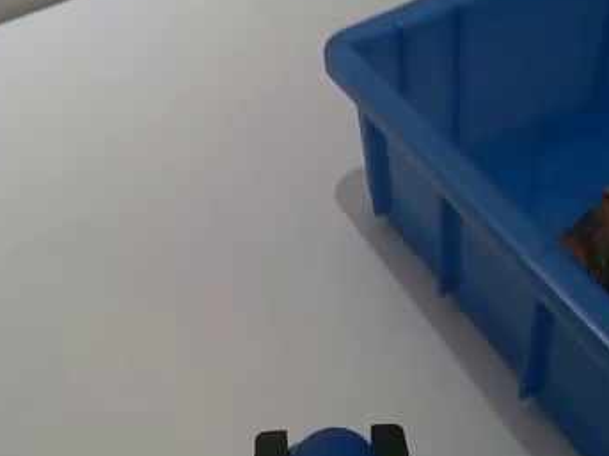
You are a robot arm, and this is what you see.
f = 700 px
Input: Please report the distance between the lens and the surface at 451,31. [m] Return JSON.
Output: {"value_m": 0.243}
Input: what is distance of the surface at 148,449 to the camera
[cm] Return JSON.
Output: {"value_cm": 21.9}
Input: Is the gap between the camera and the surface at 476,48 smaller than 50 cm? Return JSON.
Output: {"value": true}
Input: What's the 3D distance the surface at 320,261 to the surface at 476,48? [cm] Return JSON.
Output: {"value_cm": 9.6}
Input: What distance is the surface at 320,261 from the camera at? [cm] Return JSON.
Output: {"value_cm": 26.2}
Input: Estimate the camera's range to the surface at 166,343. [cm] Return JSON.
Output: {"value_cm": 24.5}
